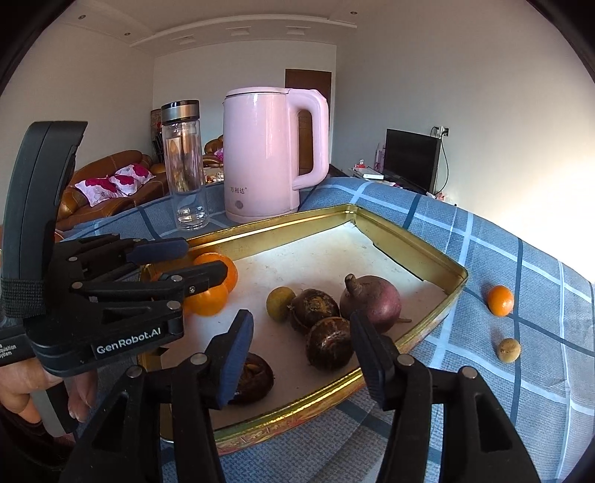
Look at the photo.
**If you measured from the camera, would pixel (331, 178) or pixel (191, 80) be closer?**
Of pixel (191, 80) and pixel (331, 178), the one nearer the lens is pixel (331, 178).

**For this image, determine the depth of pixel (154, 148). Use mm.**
The z-distance from the camera to pixel (154, 148) is 3234 millimetres.

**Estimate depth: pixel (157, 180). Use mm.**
In camera coordinates, pixel (157, 180) has a depth of 2310 millimetres.

